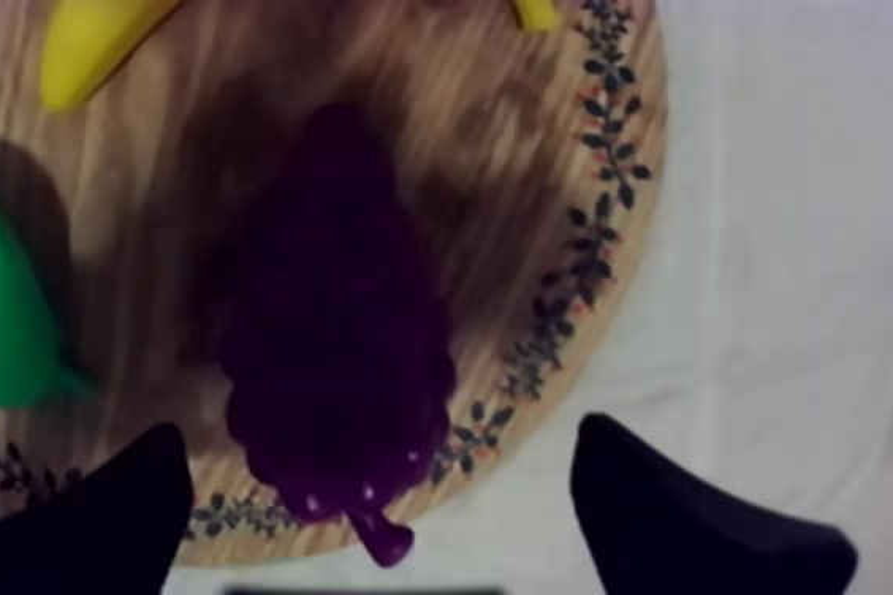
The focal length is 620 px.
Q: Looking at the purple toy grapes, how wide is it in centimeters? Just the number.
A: 5.6
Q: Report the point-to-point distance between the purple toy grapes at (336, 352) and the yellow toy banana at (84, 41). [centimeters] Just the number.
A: 10.0
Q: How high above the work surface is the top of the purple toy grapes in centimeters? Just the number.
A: 4.9
